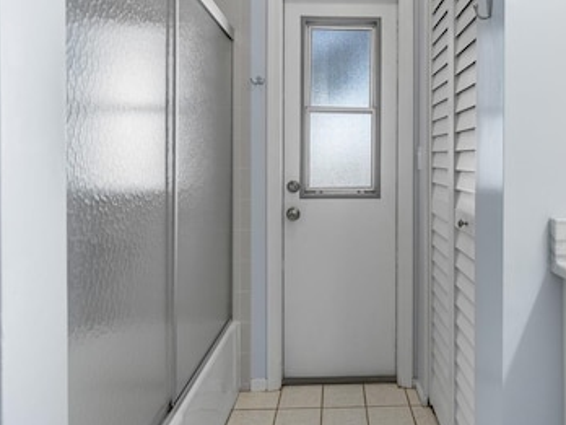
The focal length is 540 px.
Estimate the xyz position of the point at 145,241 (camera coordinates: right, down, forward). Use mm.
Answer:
(-326, 70, 1373)

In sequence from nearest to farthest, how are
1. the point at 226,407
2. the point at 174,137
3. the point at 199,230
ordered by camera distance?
the point at 174,137 → the point at 199,230 → the point at 226,407

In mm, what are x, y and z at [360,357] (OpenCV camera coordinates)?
(389, 718, 2661)

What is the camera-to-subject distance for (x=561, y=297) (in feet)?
3.67

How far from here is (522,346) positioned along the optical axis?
113 cm

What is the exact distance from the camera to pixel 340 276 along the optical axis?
2644 mm

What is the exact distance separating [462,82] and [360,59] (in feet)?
3.34

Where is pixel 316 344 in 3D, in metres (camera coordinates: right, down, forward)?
(0.17, 0.65, 2.68)

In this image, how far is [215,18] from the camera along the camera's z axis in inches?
86.3

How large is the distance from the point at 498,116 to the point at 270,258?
5.21 feet

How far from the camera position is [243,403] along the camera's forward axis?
98.7 inches

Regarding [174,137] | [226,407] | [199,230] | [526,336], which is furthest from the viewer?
[226,407]

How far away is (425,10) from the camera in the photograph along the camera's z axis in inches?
91.4

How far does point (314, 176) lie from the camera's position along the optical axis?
265 cm

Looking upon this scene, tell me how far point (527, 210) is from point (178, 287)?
1.02 meters

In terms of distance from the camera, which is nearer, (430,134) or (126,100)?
(126,100)

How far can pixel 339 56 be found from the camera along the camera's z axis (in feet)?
8.62

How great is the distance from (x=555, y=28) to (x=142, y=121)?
982 millimetres

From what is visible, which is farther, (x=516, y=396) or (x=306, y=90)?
(x=306, y=90)

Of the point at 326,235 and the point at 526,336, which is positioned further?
the point at 326,235

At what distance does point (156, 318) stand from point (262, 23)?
159cm

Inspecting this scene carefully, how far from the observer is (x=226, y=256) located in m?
2.48

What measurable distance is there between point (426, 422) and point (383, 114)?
1402 millimetres
